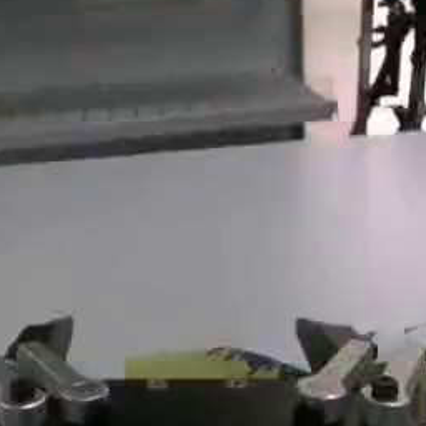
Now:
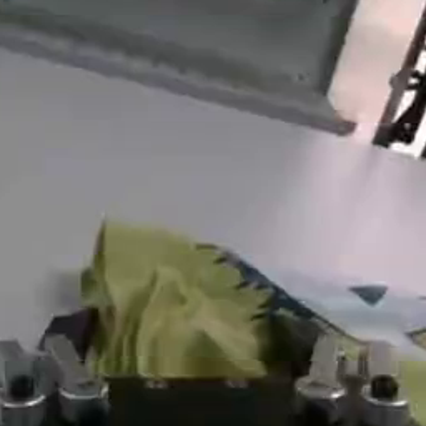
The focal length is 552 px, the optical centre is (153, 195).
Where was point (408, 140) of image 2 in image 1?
[393, 92]
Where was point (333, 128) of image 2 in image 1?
[318, 115]
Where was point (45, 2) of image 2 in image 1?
[16, 83]
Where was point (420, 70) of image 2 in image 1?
[382, 24]
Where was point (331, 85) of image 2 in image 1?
[304, 67]
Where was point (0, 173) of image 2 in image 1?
[36, 317]
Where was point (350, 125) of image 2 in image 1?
[332, 106]
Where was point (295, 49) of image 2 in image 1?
[258, 45]
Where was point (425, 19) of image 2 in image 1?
out of view
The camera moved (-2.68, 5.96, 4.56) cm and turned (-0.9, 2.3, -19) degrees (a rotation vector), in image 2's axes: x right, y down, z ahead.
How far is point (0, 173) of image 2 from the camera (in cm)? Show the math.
In image 1: (36, 317)
Lens distortion: small
Corrected for the turn = (36, 317) rotated by (0.9, -2.3, 19) degrees = (-19, 261)
Shift in y = 261 - 173 = 88 px
Pixels from centre = 261 - 195 = 66 px
Depth = (focal length * move down - pixels from centre * move ahead) / shift = (552 * 5.96 - 66 * 4.56) / 88 = (3289.92 - 300.96) / 88 = 2988.96 / 88 = 34.0 cm
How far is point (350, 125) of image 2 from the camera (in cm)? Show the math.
In image 1: (332, 106)
Lens distortion: small
Corrected for the turn = (332, 106) rotated by (0.9, -2.3, 19) degrees = (329, 157)
Shift in y = 157 - 125 = 32 px
Pixels from centre = 157 - 195 = -38 px
Depth = (focal length * move down - pixels from centre * move ahead) / shift = (552 * 5.96 - (-38) * 4.56) / 32 = (3289.92 - (-173.28)) / 32 = 3463.2 / 32 = 108.2 cm
